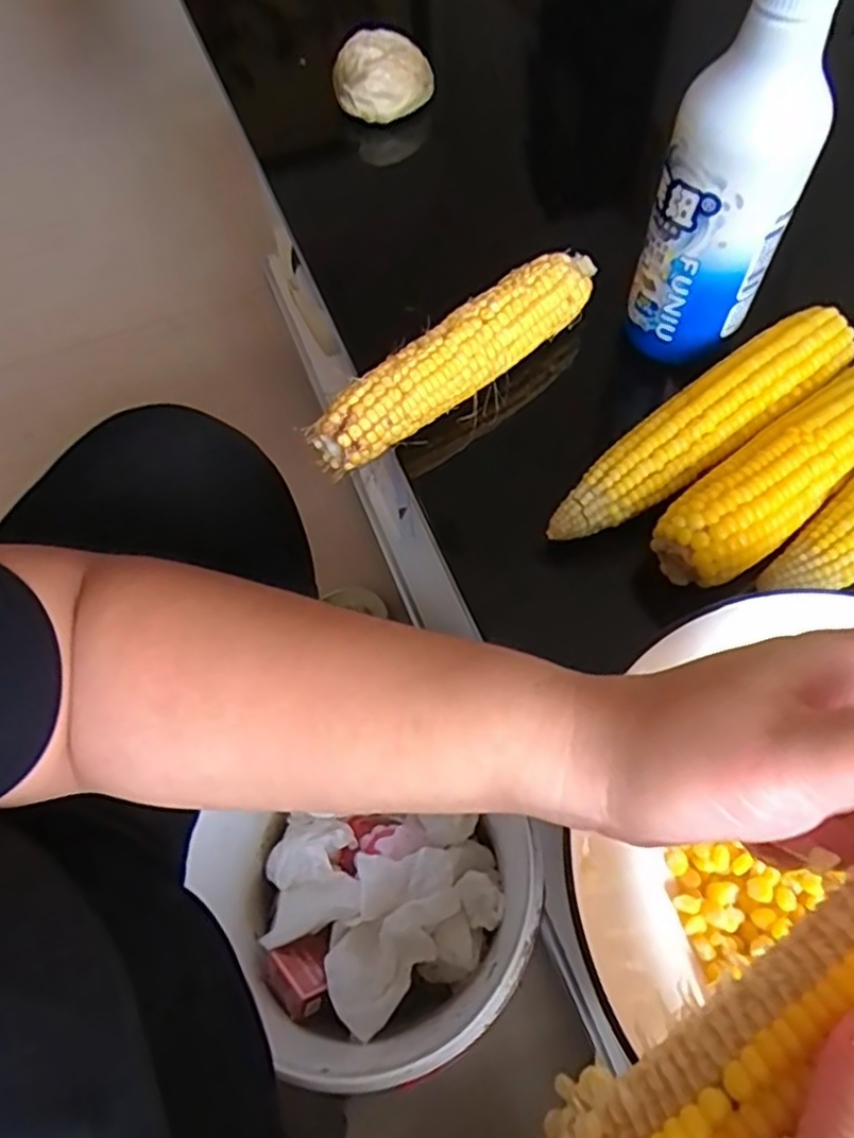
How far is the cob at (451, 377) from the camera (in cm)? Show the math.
Opposite edges: (319, 457), (592, 263)
Real span ≈ 18.9 cm
Apparent span = √((592 − 319)² + (457 − 263)²) = 335 px
Focal length ≈ 710 px
Depth = focal length × real span ÷ apparent span = 710 × 18.9 ÷ 335 = 40.1 cm
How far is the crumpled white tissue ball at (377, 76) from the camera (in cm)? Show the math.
Opposite edges: (332, 76), (434, 76)
Real span ≈ 7.8 cm
Apparent span = 434 − 332 = 102 px
Depth = focal length × real span ÷ apparent span = 710 × 7.8 ÷ 102 = 54.3 cm
